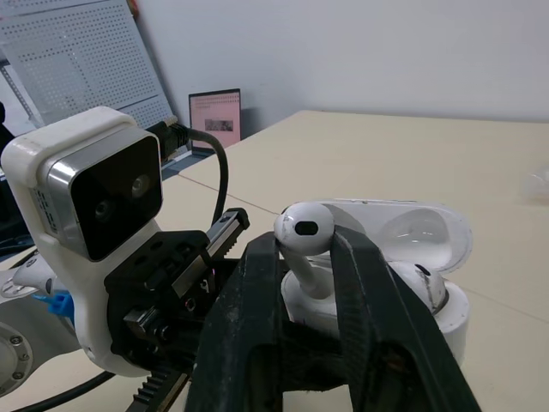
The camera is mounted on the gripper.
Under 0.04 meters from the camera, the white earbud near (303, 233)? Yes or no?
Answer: no
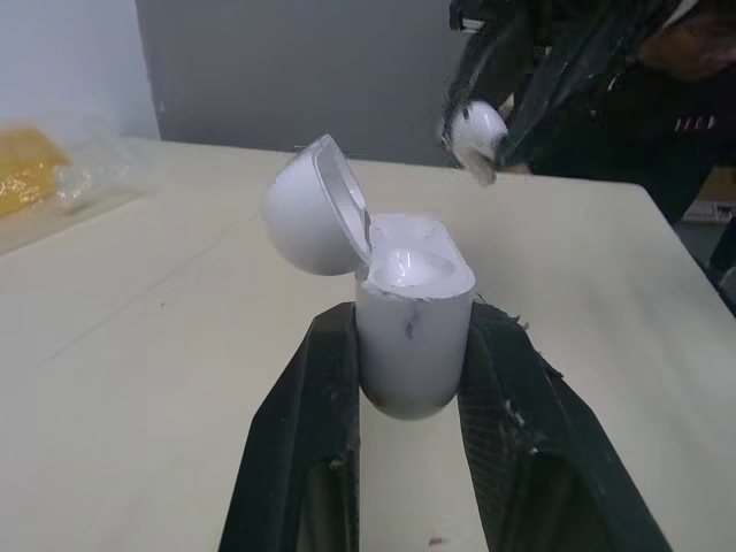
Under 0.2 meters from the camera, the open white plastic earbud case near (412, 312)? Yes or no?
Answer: yes
